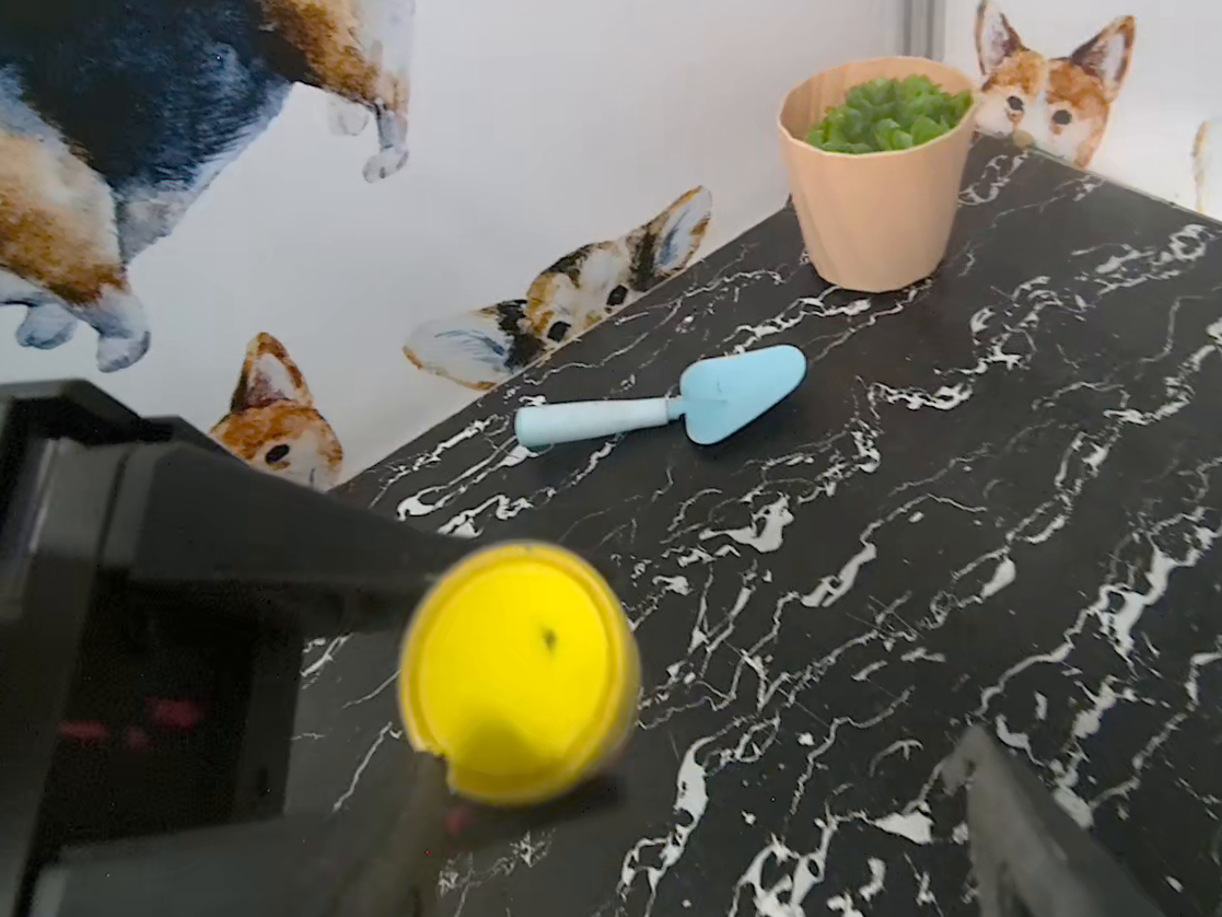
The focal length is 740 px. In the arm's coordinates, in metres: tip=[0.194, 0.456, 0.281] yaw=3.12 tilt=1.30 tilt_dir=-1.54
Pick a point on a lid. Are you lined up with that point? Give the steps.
Lid: pixel (518, 678)
Going straight down, the gripper lands: below the picture
Gap right in the picture ≈ -0.025 m
Gap up in the picture ≈ 0.009 m
Picture right, in the arm's axes = (cos(yaw), sin(yaw)) = (cos(3.12), sin(3.12)) = (-1.000, 0.022)
Picture up, in the arm's axes = (-sin(yaw), cos(yaw)) = (-0.022, -1.000)
Move = gap right * picture right + gap up * picture up = -0.025 * (-1.000, 0.022) + 0.009 * (-0.022, -1.000) = (0.025, -0.010) m
Target = tip + move = (0.194, 0.456) + (0.025, -0.010) = (0.219, 0.446) m
Length of the move = sqrt(0.025^2 + (-0.010)^2) = 0.027 m
Lined up (within 0.02 m)? 0.027 >= 0.02, so no
